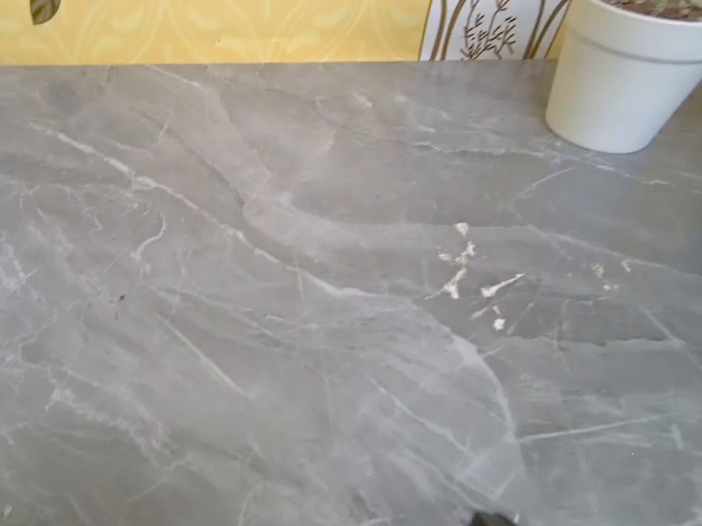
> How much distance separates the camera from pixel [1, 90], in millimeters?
368
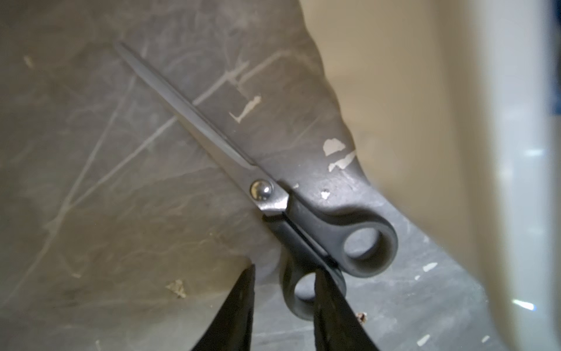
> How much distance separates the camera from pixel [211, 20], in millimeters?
63
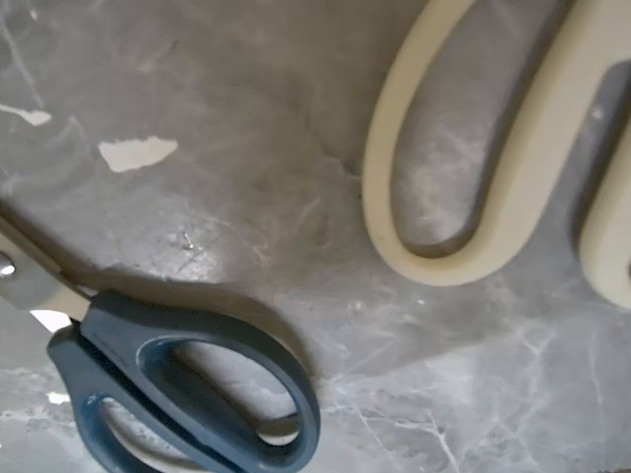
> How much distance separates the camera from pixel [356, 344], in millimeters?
118
